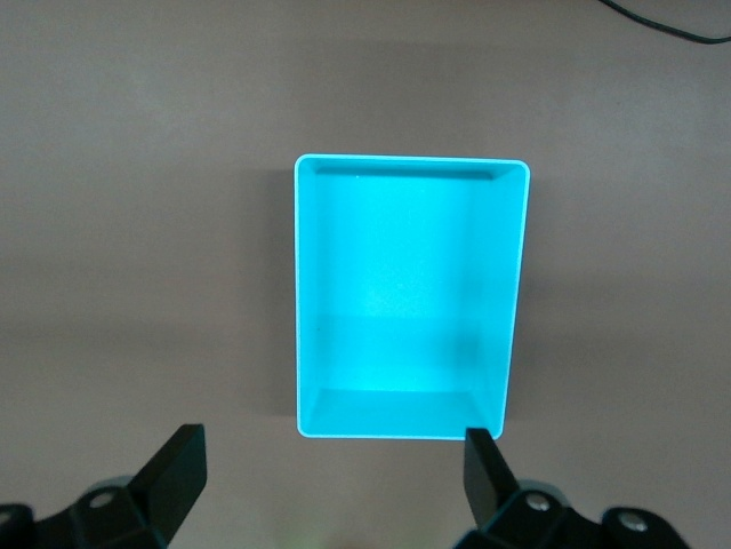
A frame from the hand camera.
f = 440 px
From the viewpoint of this photo, point (696, 102) is 21 in away.
From the viewpoint of this photo, point (451, 447) is 24 in away.
From where the picture was taken, point (488, 127) is about 21 in away.
In camera coordinates, point (578, 466) has a depth of 24 in.
The distance from the camera to point (103, 334) is 23 in.
